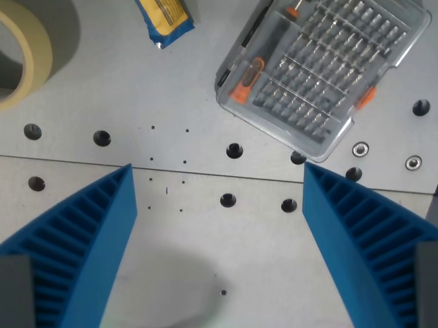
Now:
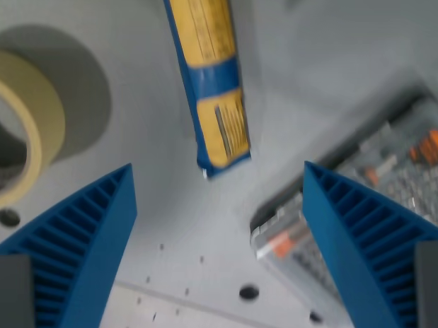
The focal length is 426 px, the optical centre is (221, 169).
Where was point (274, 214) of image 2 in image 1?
[229, 72]
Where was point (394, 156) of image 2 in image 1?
out of view
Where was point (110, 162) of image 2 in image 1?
[91, 64]
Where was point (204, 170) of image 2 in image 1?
[158, 44]
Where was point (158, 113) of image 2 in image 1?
[113, 11]
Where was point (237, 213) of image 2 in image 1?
[202, 82]
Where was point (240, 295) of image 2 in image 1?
[229, 156]
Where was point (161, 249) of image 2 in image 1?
[153, 130]
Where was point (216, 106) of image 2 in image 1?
out of view
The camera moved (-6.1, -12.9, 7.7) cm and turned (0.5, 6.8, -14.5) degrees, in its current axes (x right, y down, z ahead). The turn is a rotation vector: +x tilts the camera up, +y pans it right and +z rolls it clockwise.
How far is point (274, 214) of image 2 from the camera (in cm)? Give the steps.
Same point in image 1: (229, 72)
Lens distortion: small
Corrected for the turn = (229, 72) rotated by (-0.5, -6.8, 14.5) degrees = (203, 74)
Parallax in y = 74 − 214 = -140 px
Pixels from centre = 74 − 169 = -95 px
Depth = (focal length × move down − pixels from centre × move ahead) / parallax = (426 × (-12.9) − (-95) × 7.7) / (-140) = (-5495.4 − (-731.5)) / (-140) = -4763.9 / (-140) = 34.0 cm
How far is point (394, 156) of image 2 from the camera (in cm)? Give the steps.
Same point in image 1: out of view, so can't triangulate
Depth ≈ 31.3 cm
